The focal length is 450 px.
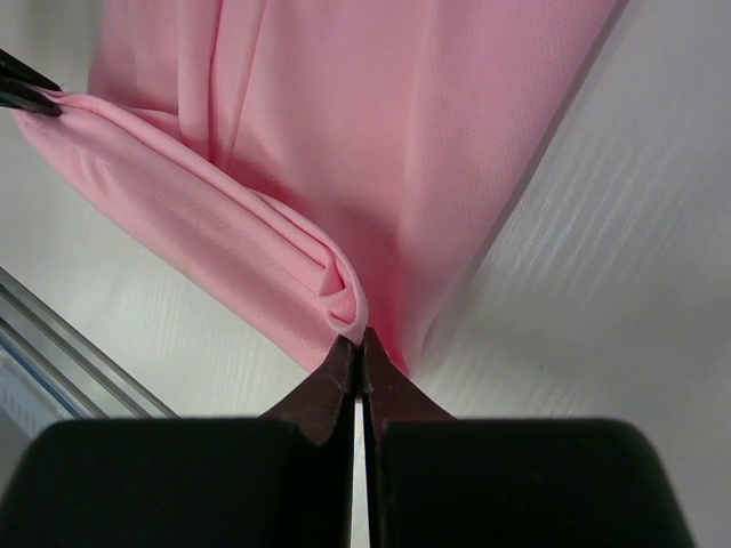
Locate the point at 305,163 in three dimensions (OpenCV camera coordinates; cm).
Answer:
(-2.3, -4.4, 17.5)

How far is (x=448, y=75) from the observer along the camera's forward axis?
0.462 feet

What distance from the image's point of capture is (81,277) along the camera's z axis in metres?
0.287

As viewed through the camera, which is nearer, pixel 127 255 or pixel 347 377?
pixel 347 377

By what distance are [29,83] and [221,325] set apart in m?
0.138

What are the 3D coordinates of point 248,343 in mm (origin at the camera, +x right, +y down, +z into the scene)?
(-57, 34, 221)

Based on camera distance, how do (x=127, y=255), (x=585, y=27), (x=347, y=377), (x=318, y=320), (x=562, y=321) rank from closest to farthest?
(x=347, y=377)
(x=585, y=27)
(x=562, y=321)
(x=318, y=320)
(x=127, y=255)

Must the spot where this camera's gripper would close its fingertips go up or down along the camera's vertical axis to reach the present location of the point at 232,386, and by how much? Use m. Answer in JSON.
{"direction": "down", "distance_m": 0.038}

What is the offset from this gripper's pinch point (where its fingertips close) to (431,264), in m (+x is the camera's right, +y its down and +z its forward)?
(0.026, -0.025, 0.010)

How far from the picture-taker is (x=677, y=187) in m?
0.124

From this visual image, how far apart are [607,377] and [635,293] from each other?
29mm

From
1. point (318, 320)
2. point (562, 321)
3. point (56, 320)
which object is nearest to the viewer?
point (562, 321)

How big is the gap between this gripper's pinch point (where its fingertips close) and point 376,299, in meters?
0.023

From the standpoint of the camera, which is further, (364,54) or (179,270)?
(179,270)

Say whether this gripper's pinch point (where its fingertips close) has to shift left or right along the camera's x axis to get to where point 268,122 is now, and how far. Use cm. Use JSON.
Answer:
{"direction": "left", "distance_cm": 3.6}

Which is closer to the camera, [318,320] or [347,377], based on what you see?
[347,377]

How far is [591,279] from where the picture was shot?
0.457ft

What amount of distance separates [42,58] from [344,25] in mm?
216

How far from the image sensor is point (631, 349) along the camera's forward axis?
0.452 feet

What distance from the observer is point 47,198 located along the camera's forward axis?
0.290 meters

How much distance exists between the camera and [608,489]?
0.100 ft

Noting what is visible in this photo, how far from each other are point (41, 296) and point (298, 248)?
0.843 feet

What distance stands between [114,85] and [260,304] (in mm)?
142

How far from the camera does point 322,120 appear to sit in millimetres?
168

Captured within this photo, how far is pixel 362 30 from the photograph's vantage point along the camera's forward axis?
15.3cm

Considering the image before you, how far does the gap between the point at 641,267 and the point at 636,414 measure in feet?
0.157

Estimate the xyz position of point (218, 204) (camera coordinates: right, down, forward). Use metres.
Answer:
(-0.059, -0.028, 0.181)
